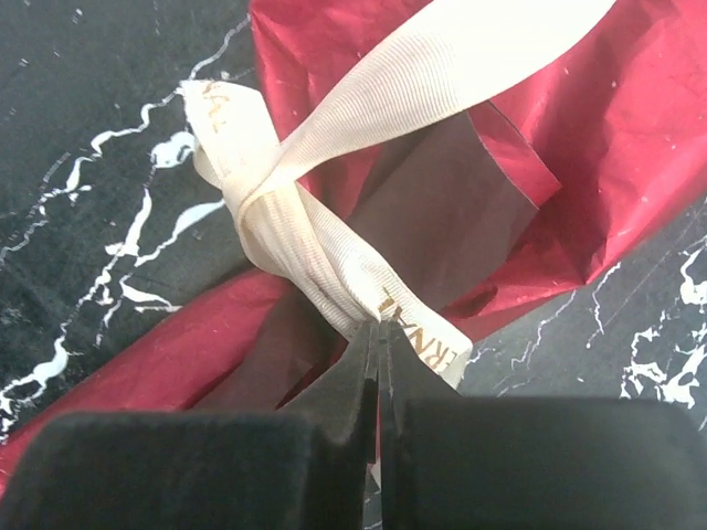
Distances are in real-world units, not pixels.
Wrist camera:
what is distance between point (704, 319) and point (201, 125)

around 247 millimetres

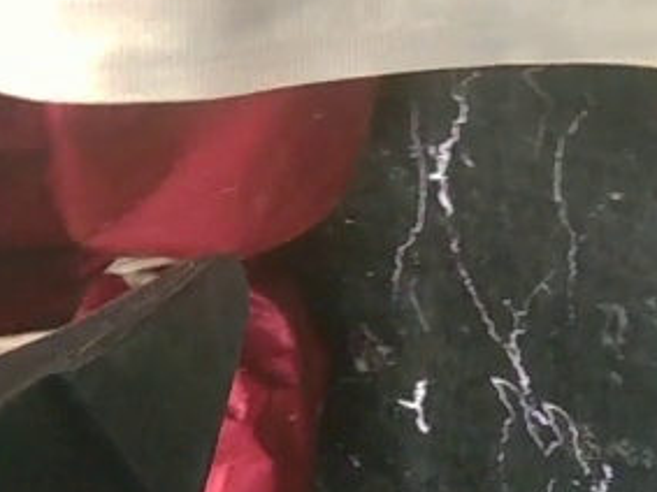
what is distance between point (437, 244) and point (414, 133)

around 26 millimetres

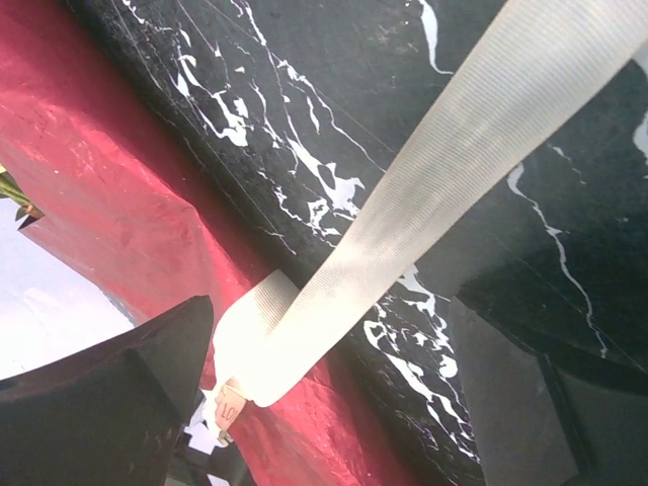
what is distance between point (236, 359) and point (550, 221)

around 153 millimetres

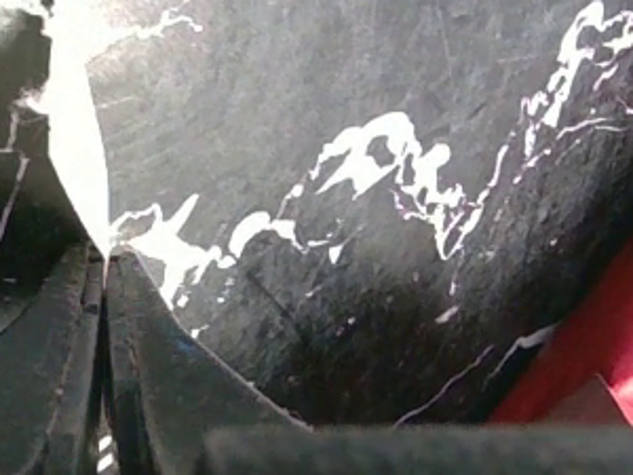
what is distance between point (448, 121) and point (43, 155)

around 101 millimetres

